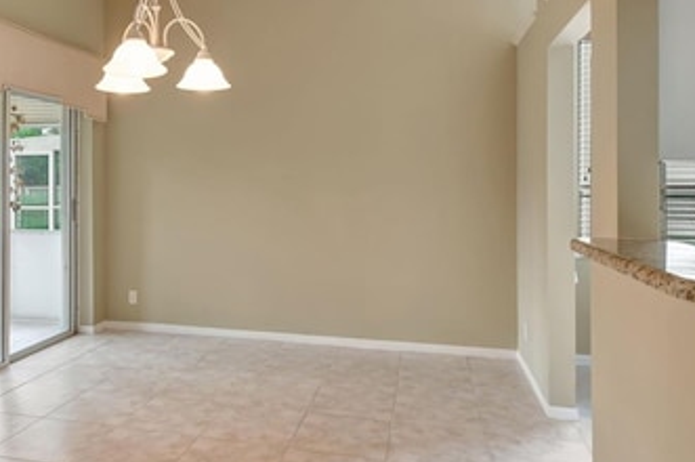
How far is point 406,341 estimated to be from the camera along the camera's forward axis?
5.39 metres

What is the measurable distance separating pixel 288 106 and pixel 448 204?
155 cm

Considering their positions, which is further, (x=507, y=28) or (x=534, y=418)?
(x=507, y=28)

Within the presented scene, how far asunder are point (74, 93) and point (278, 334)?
107 inches

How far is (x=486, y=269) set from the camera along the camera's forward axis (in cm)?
524

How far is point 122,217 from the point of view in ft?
18.5

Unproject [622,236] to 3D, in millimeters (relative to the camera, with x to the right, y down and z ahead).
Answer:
(959, 2, 2447)

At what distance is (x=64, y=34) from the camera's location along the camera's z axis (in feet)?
15.8

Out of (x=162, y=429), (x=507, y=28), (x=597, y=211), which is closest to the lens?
(x=597, y=211)

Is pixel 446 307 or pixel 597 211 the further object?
pixel 446 307

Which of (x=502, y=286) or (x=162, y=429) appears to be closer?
(x=162, y=429)

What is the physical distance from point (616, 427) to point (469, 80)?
3.05 meters

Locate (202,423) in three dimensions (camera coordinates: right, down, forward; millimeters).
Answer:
(-868, 1113, 3725)

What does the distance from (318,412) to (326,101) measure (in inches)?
99.4

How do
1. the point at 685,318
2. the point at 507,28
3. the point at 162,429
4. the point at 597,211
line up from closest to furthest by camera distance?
the point at 685,318 < the point at 597,211 < the point at 162,429 < the point at 507,28

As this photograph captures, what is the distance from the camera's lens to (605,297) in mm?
2757

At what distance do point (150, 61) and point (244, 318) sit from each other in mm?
3419

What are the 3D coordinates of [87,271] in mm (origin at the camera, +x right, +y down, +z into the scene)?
(-2370, 373, 5460)

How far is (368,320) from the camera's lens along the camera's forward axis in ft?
17.8

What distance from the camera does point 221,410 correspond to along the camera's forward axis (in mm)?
3937

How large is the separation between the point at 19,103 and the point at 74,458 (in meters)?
2.73

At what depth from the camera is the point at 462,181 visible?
17.0ft

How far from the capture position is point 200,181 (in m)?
5.48
